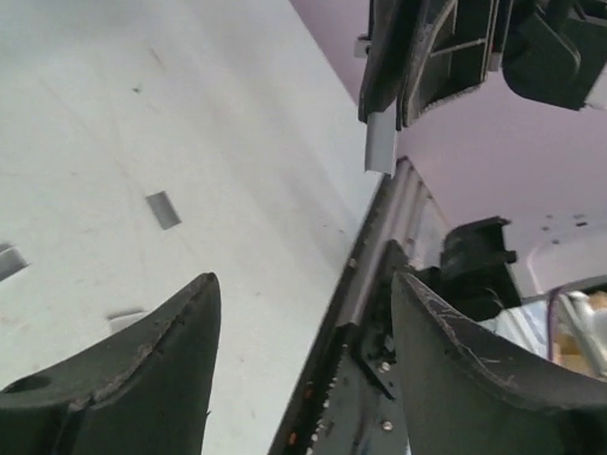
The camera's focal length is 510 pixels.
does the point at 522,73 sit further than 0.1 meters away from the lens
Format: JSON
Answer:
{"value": true}
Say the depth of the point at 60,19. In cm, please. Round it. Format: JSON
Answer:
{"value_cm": 35}
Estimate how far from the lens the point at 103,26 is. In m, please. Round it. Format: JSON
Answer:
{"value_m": 0.38}
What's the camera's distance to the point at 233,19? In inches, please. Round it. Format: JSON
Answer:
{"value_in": 21}
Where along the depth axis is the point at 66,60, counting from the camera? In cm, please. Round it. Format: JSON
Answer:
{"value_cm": 34}
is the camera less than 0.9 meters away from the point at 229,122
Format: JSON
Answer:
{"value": true}
